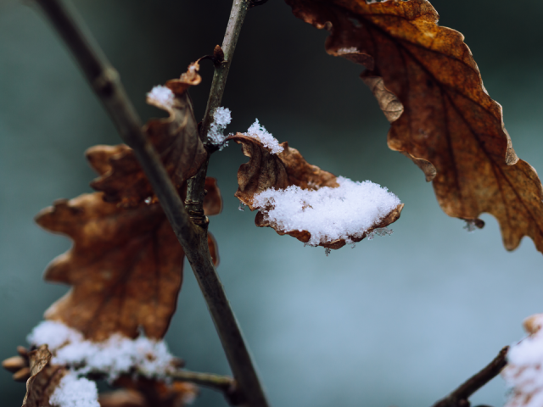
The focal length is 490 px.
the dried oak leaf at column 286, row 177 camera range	0.152 m
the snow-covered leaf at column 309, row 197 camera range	0.150 m
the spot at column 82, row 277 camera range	0.185 m
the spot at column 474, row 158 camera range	0.165 m
